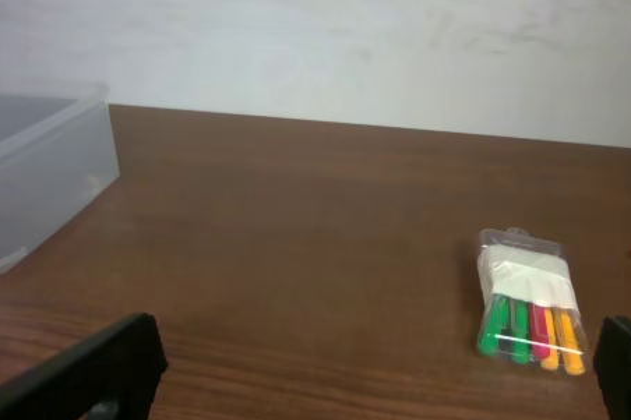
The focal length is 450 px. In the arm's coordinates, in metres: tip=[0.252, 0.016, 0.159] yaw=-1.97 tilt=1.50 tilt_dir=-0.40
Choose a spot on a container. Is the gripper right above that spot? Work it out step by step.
Container: at (23, 143)
Spot straight below the gripper: below the image
Offset right in the image ≈ -0.261 m
Offset up in the image ≈ 0.236 m
Image right, in the arm's axes = (cos(yaw), sin(yaw)) = (cos(-1.97), sin(-1.97)) = (-0.389, -0.921)
Image up, in the arm's axes = (-sin(yaw), cos(yaw)) = (0.921, -0.389)
Move = offset right * image right + offset up * image up = -0.261 * (-0.389, -0.921) + 0.236 * (0.921, -0.389) = (0.319, 0.149) m
Goal = tip + move = (0.252, 0.016) + (0.319, 0.149) = (0.571, 0.165) m
Length of the move = sqrt(0.319^2 + 0.149^2) = 0.352 m
Lined up (within 0.02 m)? 0.352 >= 0.02, so no
